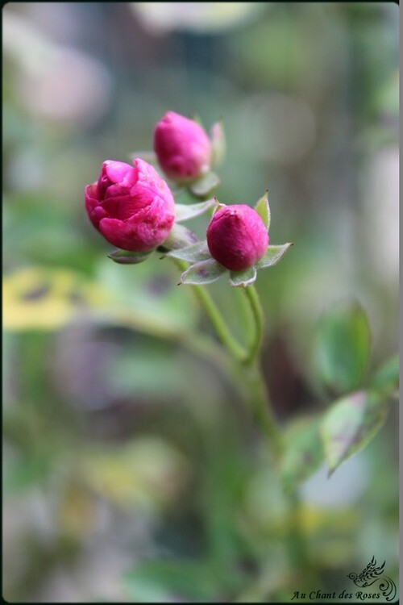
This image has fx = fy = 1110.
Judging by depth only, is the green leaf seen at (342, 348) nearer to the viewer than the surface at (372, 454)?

yes

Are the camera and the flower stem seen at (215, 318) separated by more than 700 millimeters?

no

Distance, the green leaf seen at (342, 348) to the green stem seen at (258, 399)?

approx. 32 millimeters

